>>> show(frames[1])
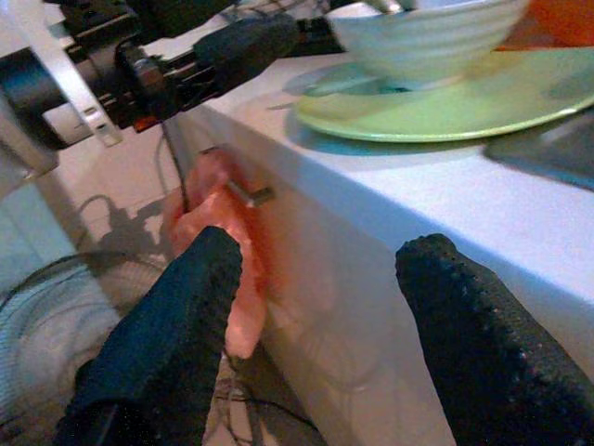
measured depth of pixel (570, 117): 219 millimeters
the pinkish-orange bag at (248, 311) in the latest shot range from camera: 492 millimeters
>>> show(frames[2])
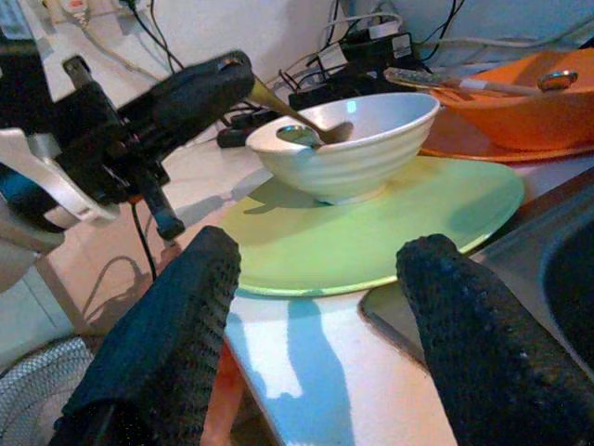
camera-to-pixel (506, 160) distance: 305 millimeters
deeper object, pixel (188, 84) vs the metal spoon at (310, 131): the metal spoon at (310, 131)
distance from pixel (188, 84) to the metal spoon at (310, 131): 80 millimeters
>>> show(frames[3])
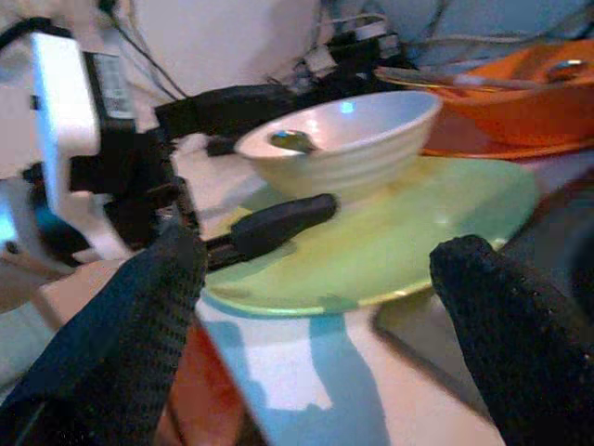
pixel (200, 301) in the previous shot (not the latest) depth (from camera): 70 millimeters
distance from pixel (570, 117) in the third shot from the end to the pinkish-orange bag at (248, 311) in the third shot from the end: 400 millimeters
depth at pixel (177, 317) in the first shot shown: 65 millimeters
